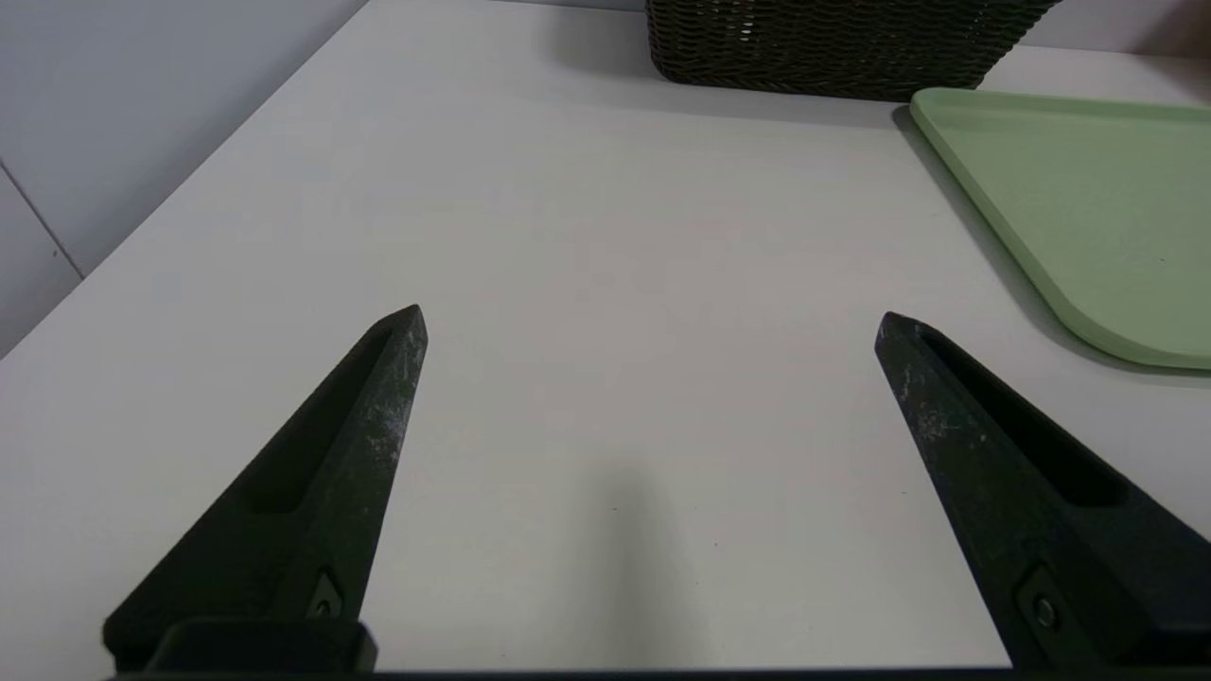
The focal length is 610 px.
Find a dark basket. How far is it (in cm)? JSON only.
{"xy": [838, 48], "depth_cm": 40.7}
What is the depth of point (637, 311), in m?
0.264
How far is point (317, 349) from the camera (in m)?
0.237
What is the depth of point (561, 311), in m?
0.261
